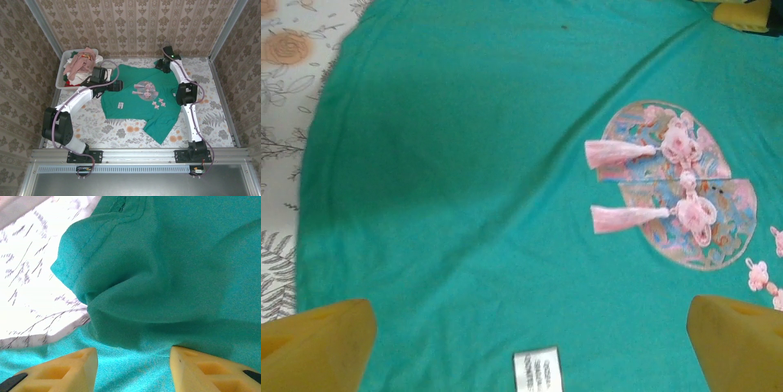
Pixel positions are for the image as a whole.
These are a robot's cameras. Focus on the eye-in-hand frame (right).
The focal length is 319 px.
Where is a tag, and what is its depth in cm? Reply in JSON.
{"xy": [537, 369], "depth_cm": 22.1}
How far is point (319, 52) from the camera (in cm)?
23.6
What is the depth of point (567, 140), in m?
0.270
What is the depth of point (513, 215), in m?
0.242
